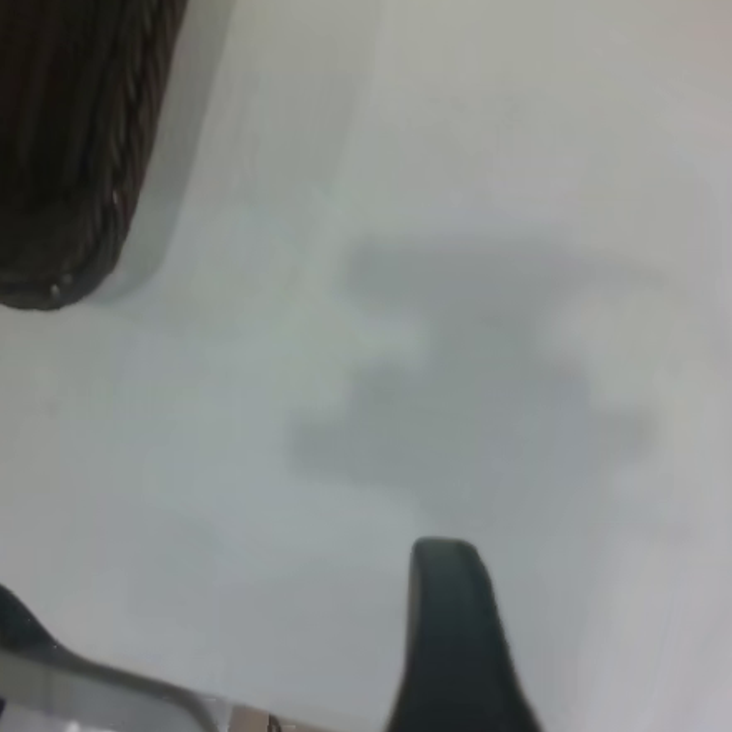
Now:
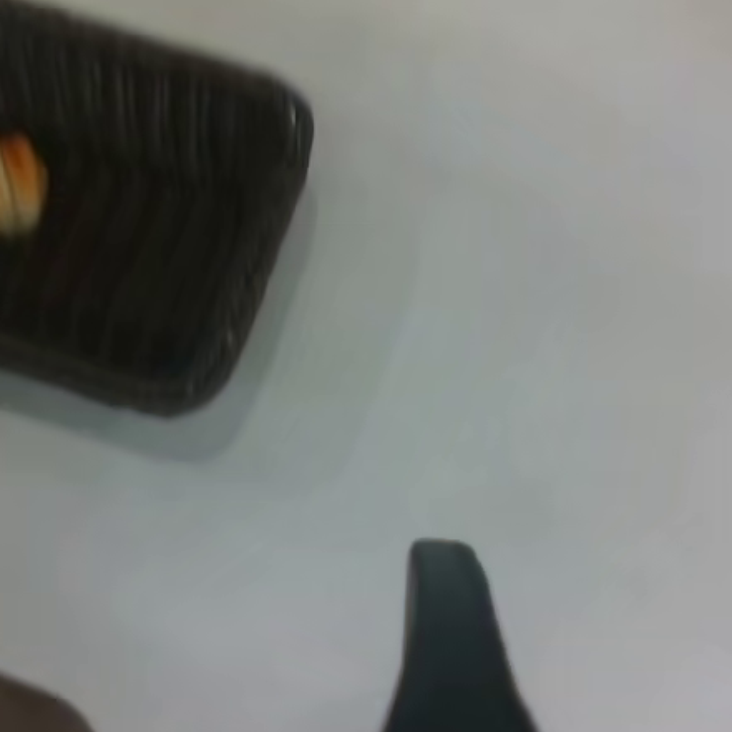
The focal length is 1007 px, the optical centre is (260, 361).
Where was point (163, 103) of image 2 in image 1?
out of view
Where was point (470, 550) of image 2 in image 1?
[437, 392]
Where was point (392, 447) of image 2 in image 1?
[344, 273]
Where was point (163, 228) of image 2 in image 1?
out of view
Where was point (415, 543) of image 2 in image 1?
[373, 388]
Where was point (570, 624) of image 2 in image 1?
[550, 468]
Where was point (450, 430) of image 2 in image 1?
[415, 247]
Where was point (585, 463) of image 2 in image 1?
[578, 278]
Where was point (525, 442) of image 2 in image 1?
[506, 256]
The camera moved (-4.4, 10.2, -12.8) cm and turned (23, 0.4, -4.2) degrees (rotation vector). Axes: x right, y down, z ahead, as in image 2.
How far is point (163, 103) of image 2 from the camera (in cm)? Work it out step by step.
In image 1: out of view, so can't triangulate
Depth by eye: about 57.6 cm
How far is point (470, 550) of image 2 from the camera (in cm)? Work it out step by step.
In image 1: (437, 392)
Lens distortion: small
Without the rotation = (437, 392) rotated by (-23, -0.4, 4.2) degrees = (429, 840)
Disparity in y = 840 - 550 = 290 px
Pixels from centre = 840 - 361 = 479 px
Depth = (focal length * move down - pixels from centre * move ahead) / disparity = (1007 * 10.2 - 479 * (-12.8)) / 290 = (10271.4 - (-6131.2)) / 290 = 16402.6 / 290 = 56.6 cm
